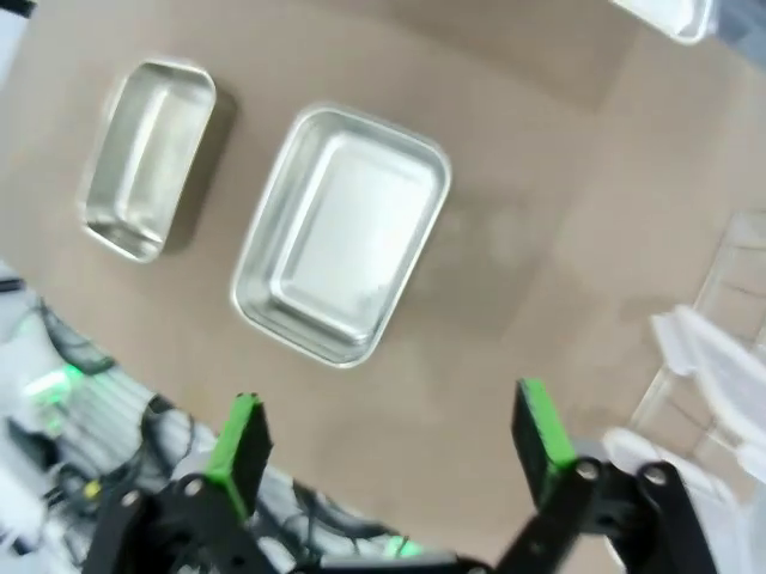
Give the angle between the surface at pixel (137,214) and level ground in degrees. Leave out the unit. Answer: 1
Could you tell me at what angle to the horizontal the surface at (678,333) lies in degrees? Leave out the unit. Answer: 72
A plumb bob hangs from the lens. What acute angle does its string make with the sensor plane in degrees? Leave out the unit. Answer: 77
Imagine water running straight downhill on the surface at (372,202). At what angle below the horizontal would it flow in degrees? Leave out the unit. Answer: 0
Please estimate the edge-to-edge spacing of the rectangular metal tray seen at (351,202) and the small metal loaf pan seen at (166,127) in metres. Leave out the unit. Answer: 0.08
